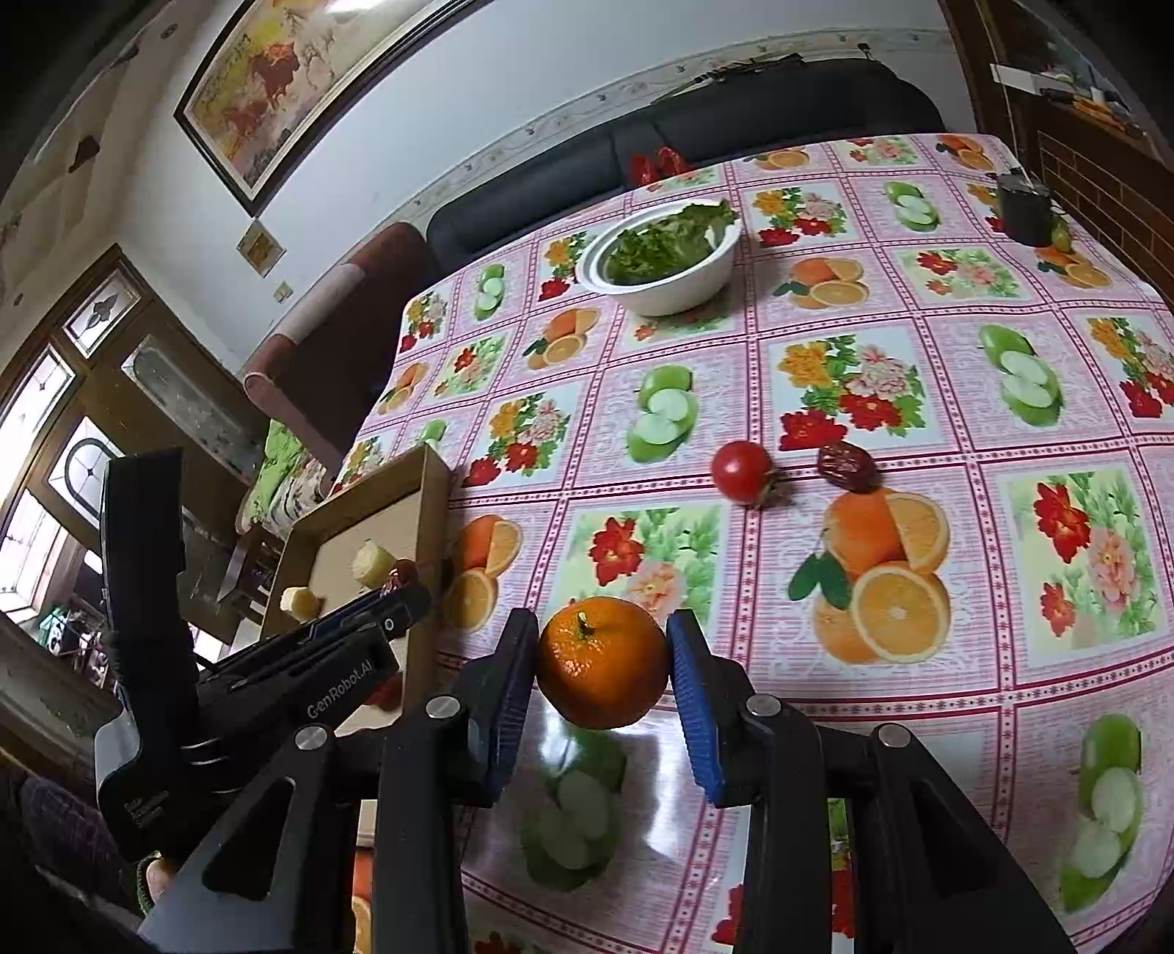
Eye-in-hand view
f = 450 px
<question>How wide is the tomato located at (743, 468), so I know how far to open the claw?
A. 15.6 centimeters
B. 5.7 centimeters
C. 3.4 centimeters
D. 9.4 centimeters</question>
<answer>C</answer>
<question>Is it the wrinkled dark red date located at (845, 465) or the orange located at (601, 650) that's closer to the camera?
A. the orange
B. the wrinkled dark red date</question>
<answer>A</answer>
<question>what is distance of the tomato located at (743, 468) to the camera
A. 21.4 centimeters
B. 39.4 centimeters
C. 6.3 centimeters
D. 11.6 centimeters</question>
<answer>A</answer>
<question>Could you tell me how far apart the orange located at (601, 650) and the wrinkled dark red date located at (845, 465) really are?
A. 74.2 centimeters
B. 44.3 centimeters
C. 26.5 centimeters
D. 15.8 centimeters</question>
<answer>D</answer>
